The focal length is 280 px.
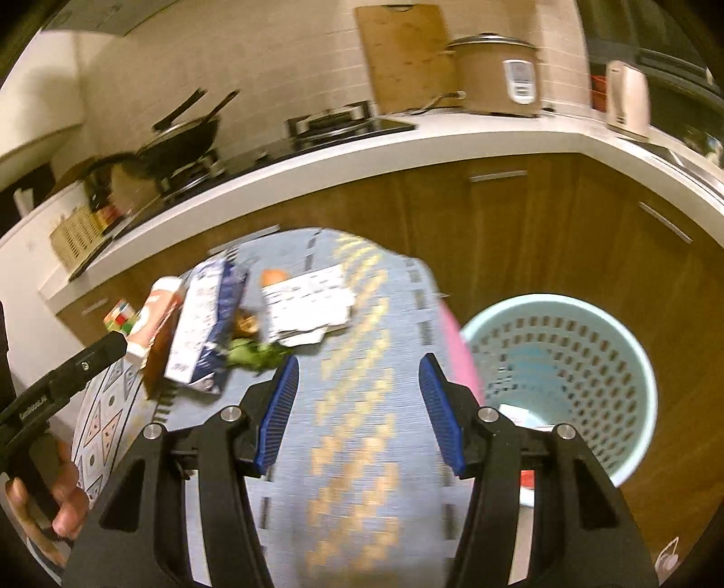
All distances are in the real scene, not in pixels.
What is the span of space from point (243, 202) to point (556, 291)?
2.755ft

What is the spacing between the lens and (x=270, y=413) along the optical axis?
3.07 inches

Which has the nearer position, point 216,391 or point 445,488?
point 445,488

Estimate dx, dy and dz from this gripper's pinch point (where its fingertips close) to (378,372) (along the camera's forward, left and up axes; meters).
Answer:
(0.093, -0.013, -0.028)

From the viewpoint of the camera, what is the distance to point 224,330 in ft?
0.785

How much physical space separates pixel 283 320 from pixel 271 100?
2.868 ft

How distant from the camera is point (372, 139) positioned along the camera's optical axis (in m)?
0.440

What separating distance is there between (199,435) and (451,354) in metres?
0.197

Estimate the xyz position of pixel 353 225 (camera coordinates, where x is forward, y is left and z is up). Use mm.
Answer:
(492, 13, 122)

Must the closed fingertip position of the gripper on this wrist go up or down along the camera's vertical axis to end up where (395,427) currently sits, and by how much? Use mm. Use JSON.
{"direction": "down", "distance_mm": 59}

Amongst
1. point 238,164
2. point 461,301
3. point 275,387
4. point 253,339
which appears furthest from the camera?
point 461,301

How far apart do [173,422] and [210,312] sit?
12.8 centimetres

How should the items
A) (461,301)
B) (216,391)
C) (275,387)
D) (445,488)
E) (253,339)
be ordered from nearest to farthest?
(275,387) → (445,488) → (216,391) → (253,339) → (461,301)

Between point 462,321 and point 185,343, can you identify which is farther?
point 462,321

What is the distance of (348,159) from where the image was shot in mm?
401

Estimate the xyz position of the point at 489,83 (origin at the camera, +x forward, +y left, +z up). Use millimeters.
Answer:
(495, -325, 531)

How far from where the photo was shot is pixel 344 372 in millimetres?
228

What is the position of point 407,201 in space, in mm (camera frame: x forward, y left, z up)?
(478, -85, 166)

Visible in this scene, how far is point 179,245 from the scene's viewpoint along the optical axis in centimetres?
43.5

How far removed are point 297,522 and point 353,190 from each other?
17.85 inches

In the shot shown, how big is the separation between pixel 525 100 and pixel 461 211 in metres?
0.396

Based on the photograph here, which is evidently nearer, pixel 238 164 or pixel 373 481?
pixel 373 481

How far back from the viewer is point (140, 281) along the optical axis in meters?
0.460

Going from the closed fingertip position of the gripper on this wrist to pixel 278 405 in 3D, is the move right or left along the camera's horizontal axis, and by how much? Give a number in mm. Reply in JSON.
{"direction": "left", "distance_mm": 29}

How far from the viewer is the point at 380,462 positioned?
16.5 centimetres

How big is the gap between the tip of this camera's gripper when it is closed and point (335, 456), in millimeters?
93

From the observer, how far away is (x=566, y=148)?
0.419m
